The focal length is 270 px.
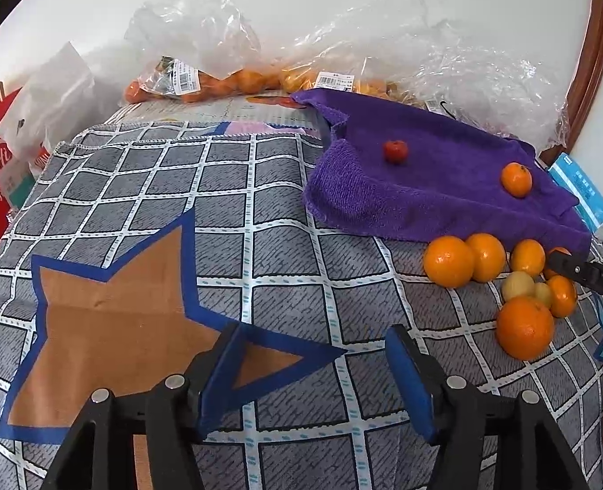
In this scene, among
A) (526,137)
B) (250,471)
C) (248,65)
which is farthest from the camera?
(526,137)

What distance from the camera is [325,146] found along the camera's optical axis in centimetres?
23.7

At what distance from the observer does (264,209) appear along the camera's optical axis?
6.78 inches

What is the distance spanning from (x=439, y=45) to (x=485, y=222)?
0.37 meters

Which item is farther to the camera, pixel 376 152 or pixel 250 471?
pixel 376 152

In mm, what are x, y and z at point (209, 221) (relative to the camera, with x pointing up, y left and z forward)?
(15, 57, 163)

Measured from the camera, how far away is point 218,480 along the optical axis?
70 millimetres

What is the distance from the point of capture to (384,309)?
0.443 feet

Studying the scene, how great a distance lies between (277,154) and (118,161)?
151 millimetres

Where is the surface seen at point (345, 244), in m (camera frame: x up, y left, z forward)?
(0.001, -0.027, 0.164)

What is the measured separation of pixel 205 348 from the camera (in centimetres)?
11.0

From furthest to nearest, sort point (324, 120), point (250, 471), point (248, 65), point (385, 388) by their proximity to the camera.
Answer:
point (248, 65), point (324, 120), point (385, 388), point (250, 471)

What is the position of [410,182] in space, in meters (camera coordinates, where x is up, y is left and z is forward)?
(0.056, -0.095, 0.222)

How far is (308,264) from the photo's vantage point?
147mm

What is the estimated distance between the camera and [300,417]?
0.09 meters

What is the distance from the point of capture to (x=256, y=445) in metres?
0.08

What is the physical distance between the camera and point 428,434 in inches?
2.19

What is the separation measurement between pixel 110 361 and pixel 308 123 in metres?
0.28

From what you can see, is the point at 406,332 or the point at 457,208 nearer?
the point at 406,332

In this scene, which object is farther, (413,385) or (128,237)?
(128,237)

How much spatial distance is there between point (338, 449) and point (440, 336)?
3.22 inches

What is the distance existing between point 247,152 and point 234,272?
128mm

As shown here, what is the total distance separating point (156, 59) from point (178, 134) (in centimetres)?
14.1
